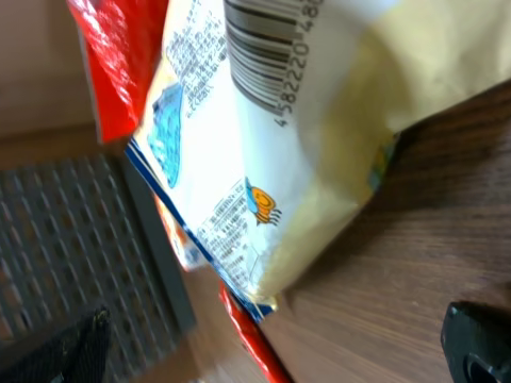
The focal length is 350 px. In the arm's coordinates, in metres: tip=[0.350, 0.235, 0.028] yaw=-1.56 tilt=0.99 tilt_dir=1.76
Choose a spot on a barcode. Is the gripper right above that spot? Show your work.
Barcode: pixel (262, 33)
Spot straight below the gripper: (383, 259)
Error right in the image ≈ 0.003 m
Error up in the image ≈ 0.073 m
Image right, in the arm's axes = (cos(yaw), sin(yaw)) = (cos(-1.56), sin(-1.56)) = (0.011, -1.000)
Image up, in the arm's axes = (-sin(yaw), cos(yaw)) = (1.000, 0.011)
Move = error right × image right + error up × image up = 0.003 × (0.011, -1.000) + 0.073 × (1.000, 0.011) = (0.073, -0.002) m
New position = tip + move = (0.350, 0.235) + (0.073, -0.002) = (0.423, 0.233) m
Distance to move = √(0.073² + (-0.002)²) = 0.073 m
Lined up (within 0.02 m)? 0.073 ≥ 0.02, so no
